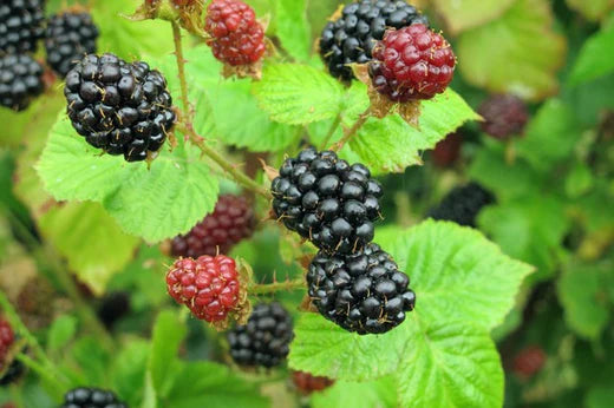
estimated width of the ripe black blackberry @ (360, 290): 2.1 centimeters
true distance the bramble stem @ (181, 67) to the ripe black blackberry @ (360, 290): 5.7 centimeters
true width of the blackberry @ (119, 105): 2.1 centimeters
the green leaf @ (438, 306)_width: 4.3 centimeters
